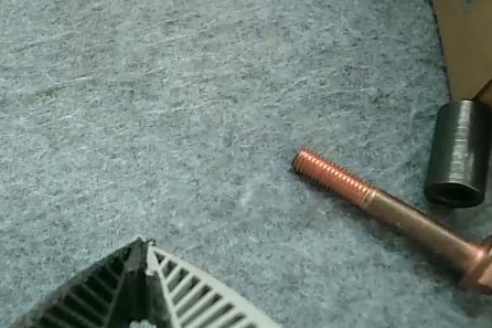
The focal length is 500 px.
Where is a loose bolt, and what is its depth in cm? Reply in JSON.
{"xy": [396, 215], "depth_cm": 16.4}
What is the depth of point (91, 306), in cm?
10.2
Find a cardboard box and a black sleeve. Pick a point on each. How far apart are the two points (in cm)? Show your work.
Cardboard box: at (472, 0), depth ≈ 17.7 cm
Black sleeve: at (459, 152), depth ≈ 16.7 cm
Gap in the image plane ≈ 5.6 cm
Depth gap = 17.7 - 16.7 = 1.0 cm
Total distance = √(gap in the image plane² + depth gap²) = √(5.6² + 1.0²) = 5.7 cm
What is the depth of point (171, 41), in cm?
20.9
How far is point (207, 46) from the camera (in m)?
0.206
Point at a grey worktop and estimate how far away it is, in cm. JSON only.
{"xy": [42, 76], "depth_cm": 20.5}
